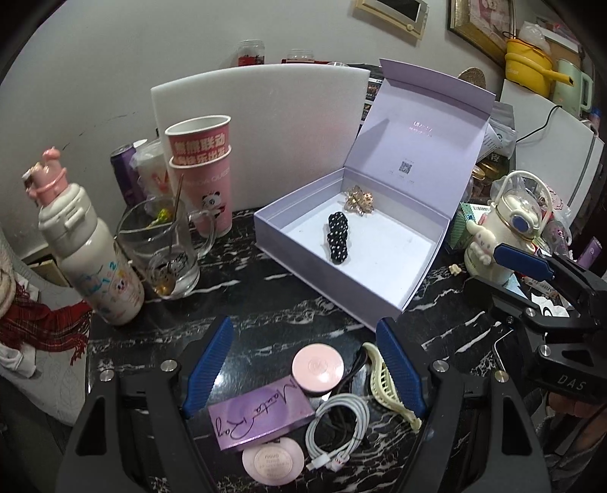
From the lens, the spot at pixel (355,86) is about 11.9in away.
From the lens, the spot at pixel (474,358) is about 8.8in away.
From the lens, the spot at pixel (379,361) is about 8.2in away.
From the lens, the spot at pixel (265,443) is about 6.2in away.
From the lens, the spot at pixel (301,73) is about 10.2in away.
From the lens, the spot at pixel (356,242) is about 14.0in away.
